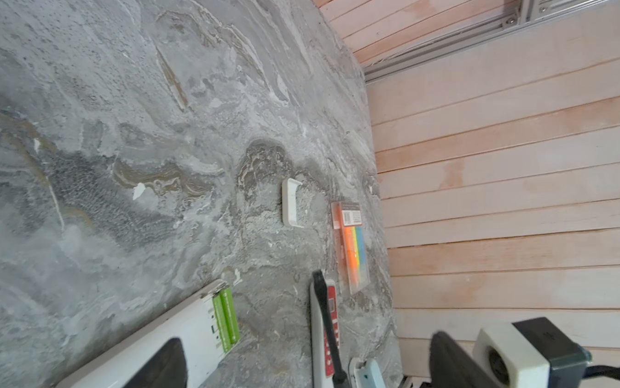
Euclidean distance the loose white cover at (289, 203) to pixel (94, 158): 8.6 in
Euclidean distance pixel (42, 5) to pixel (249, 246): 9.0 in
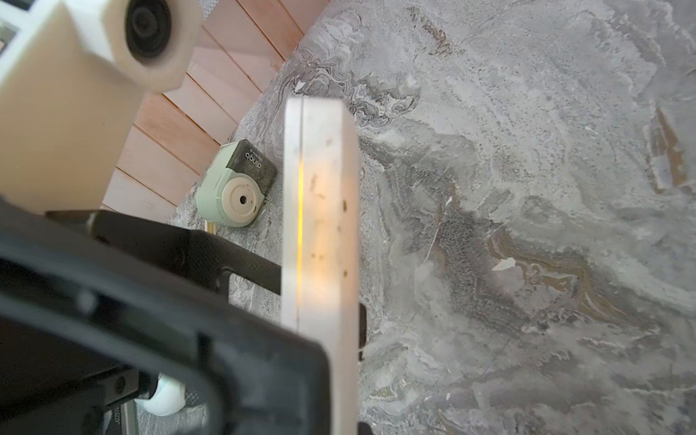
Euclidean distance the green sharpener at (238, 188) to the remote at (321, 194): 13.1 in
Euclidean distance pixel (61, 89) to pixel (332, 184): 3.2 in
